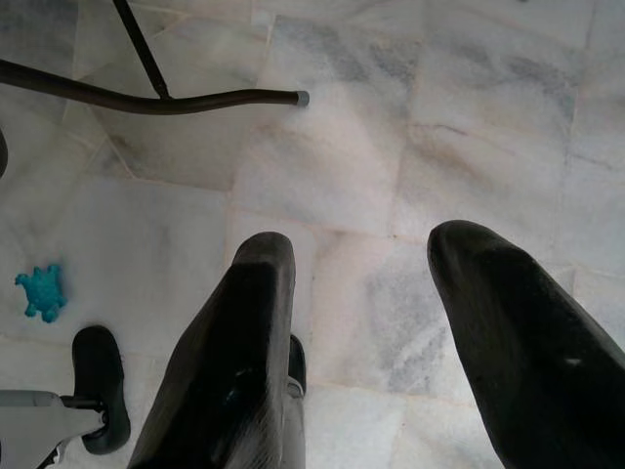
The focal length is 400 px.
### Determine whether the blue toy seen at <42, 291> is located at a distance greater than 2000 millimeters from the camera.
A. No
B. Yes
A

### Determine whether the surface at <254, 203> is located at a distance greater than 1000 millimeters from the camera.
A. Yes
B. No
B

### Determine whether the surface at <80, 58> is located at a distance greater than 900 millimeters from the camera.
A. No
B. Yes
A

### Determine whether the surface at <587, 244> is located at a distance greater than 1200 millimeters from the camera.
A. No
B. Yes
A

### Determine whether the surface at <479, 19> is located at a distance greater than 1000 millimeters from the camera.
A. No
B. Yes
A

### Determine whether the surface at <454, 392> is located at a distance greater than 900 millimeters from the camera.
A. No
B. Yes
A

